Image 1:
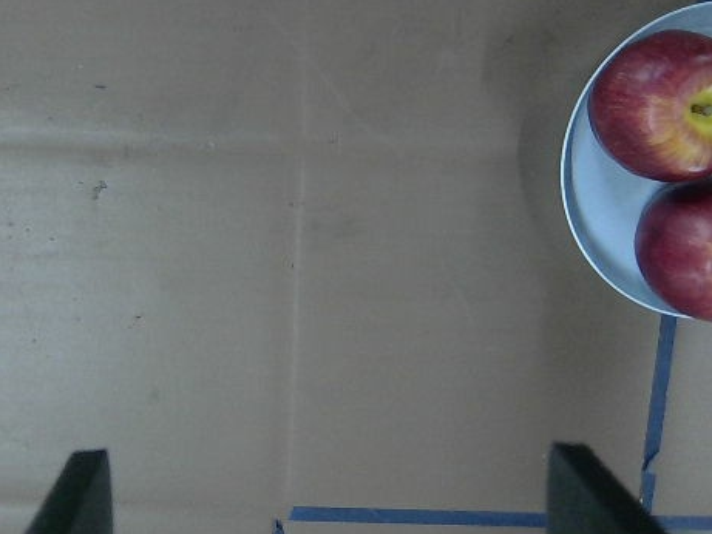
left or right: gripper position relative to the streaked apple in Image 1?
left

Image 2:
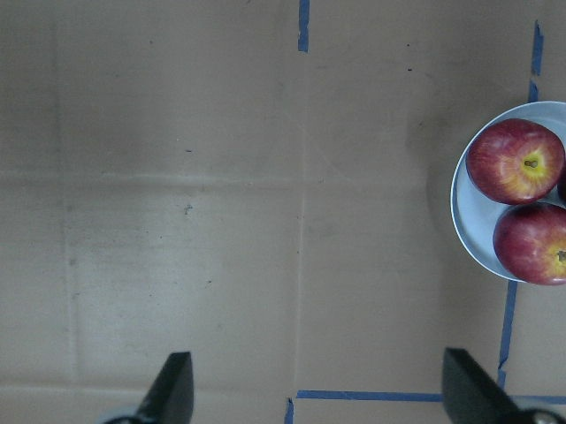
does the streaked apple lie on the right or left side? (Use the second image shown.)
right

